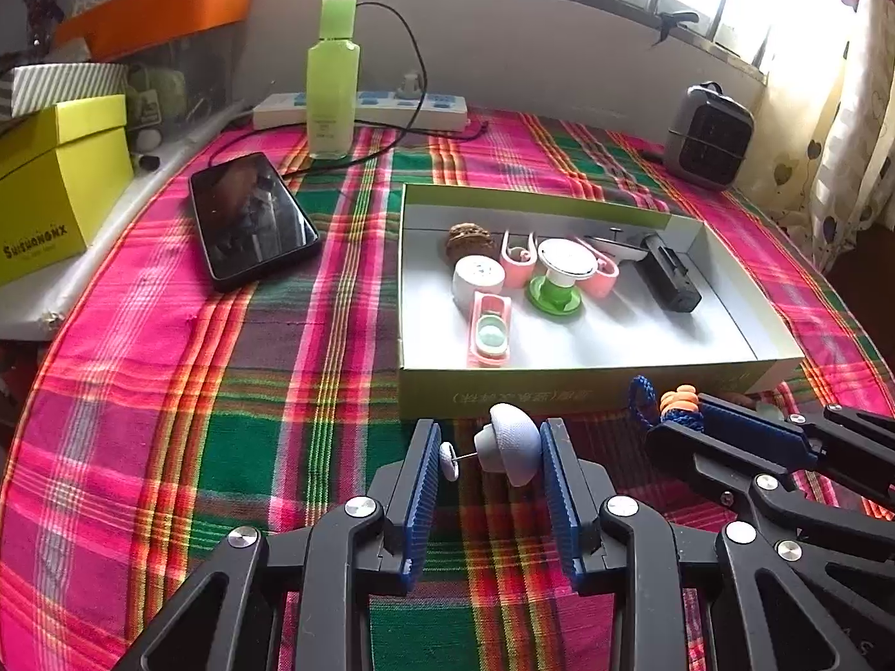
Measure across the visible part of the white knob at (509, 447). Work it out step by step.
Real size ~ 2.0 cm
Edge pixels: (495, 473), (528, 416)
Size in pixels = sqrt((528 - 495)**2 + (473 - 416)**2) = 66 px
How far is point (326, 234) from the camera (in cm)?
24.4
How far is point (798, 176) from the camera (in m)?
0.596
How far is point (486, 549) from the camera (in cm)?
13.5
